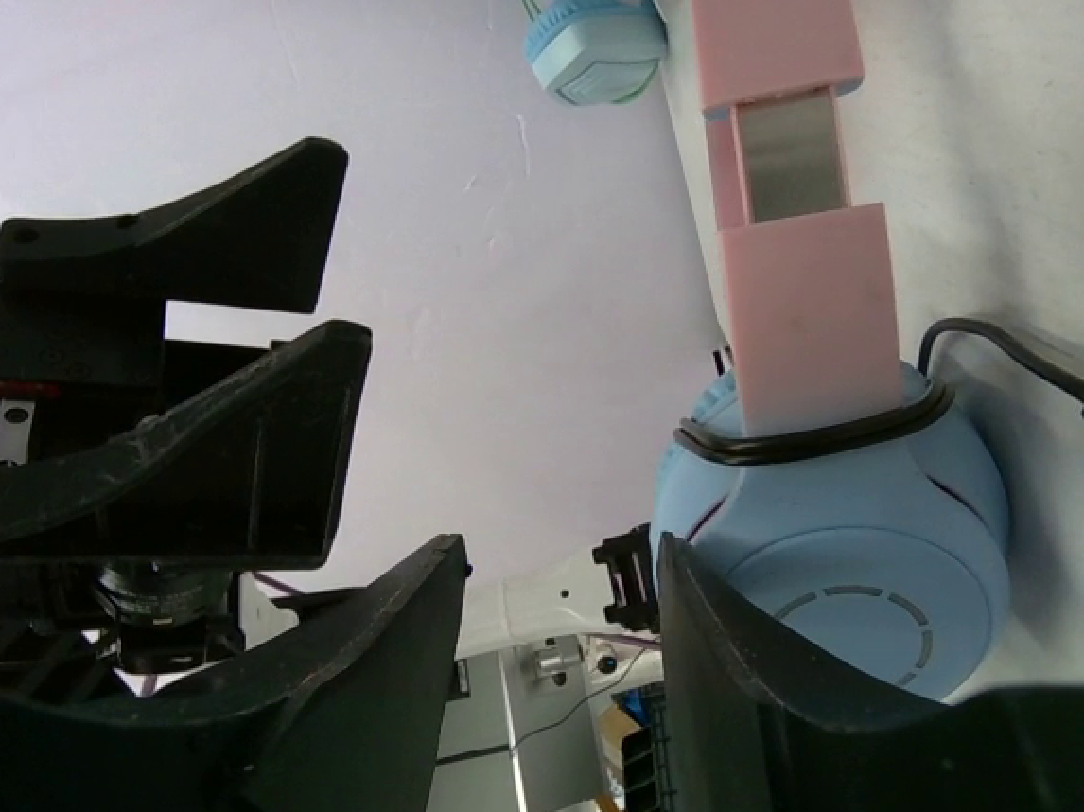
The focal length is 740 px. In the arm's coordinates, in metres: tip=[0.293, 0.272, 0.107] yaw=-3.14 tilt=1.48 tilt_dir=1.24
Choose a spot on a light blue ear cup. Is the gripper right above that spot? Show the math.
Light blue ear cup: pixel (871, 547)
Going straight down, the gripper lands at: (879, 481)
Error right in the image ≈ 0.008 m
Error up in the image ≈ 0.009 m, ignoring height (the point only appears below the landing spot because of the viewpoint)
Image right, in the arm's axes = (cos(yaw), sin(yaw)) = (cos(-3.14), sin(-3.14)) = (-1.000, -0.002)
Image up, in the arm's axes = (-sin(yaw), cos(yaw)) = (0.002, -1.000)
Move = error right × image right + error up × image up = 0.008 × (-1.000, -0.002) + 0.009 × (0.002, -1.000) = (-0.008, -0.009) m
Goal = tip + move = (0.293, 0.272) + (-0.008, -0.009) = (0.285, 0.263) m
Distance to move = √((-0.008)² + (-0.009)²) = 0.012 m
Lined up (within 0.02 m)? 0.012 < 0.02, so yes
